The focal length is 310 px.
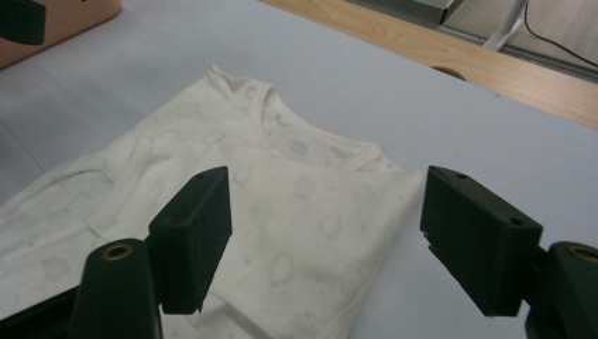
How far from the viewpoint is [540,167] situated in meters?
0.22

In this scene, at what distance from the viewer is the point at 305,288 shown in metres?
0.17

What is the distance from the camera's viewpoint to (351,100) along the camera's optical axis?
0.889ft

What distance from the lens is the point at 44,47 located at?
33.7 cm

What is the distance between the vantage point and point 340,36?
0.33 m

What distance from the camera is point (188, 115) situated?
0.827 ft

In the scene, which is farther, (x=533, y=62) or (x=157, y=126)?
(x=533, y=62)

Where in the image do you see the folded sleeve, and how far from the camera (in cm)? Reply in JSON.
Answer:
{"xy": [332, 233], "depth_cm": 19.4}

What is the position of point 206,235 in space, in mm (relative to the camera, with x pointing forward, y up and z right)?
(78, -17, -23)

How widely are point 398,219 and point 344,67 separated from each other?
169mm

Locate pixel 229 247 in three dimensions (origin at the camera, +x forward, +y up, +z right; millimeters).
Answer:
(190, -48, -42)

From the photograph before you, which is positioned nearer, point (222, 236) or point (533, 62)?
point (222, 236)

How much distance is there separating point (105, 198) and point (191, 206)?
181 mm

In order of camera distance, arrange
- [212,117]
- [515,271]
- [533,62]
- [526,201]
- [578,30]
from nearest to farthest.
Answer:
[515,271], [526,201], [212,117], [533,62], [578,30]

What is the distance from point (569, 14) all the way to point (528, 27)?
25.2 cm

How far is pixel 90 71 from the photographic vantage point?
315mm

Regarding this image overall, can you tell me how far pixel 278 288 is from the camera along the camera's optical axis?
0.556 feet

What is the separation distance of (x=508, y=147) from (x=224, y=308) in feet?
0.76
